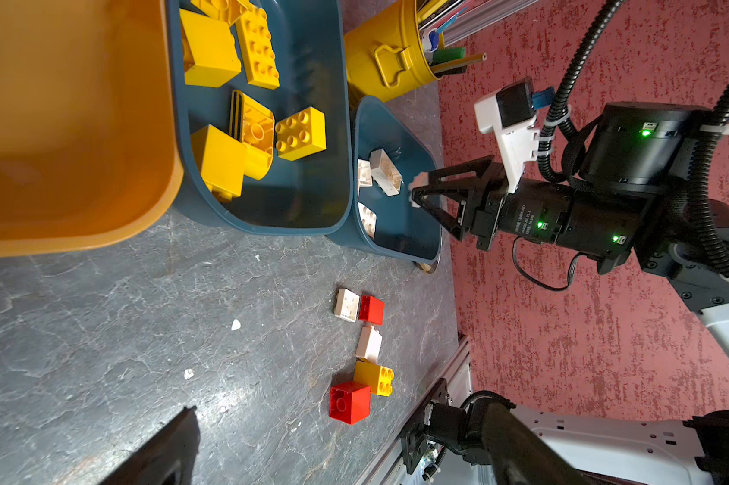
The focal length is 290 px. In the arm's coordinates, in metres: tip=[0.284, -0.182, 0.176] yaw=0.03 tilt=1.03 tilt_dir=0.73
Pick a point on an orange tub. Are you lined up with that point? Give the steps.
Orange tub: pixel (56, 166)
Going straight down, the gripper lands at: (144, 357)
Error right in the picture ≈ -0.053 m
Error up in the picture ≈ 0.108 m
Picture right, in the arm's axes = (cos(yaw), sin(yaw)) = (cos(0.03), sin(0.03)) = (1.000, 0.030)
Picture up, in the arm's axes = (-sin(yaw), cos(yaw)) = (-0.030, 1.000)
Move = error right × picture right + error up × picture up = -0.053 × (1.000, 0.030) + 0.108 × (-0.030, 1.000) = (-0.056, 0.106) m
New position = tip + move = (0.284, -0.182) + (-0.056, 0.106) = (0.228, -0.076) m
Distance to move = √((-0.056)² + 0.106²) = 0.120 m
Lined up (within 0.02 m)? 0.120 ≥ 0.02, so no
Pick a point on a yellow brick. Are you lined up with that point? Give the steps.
Yellow brick: pixel (300, 132)
Going straight down, the gripper lands at: (144, 357)
Error right in the picture ≈ 0.098 m
Error up in the picture ≈ 0.177 m
Picture right, in the arm's axes = (cos(yaw), sin(yaw)) = (cos(0.03), sin(0.03)) = (1.000, 0.030)
Picture up, in the arm's axes = (-sin(yaw), cos(yaw)) = (-0.030, 1.000)
Move = error right × picture right + error up × picture up = 0.098 × (1.000, 0.030) + 0.177 × (-0.030, 1.000) = (0.093, 0.180) m
New position = tip + move = (0.284, -0.182) + (0.093, 0.180) = (0.377, -0.002) m
Distance to move = √(0.093² + 0.180²) = 0.203 m
Lined up (within 0.02 m)? 0.203 ≥ 0.02, so no
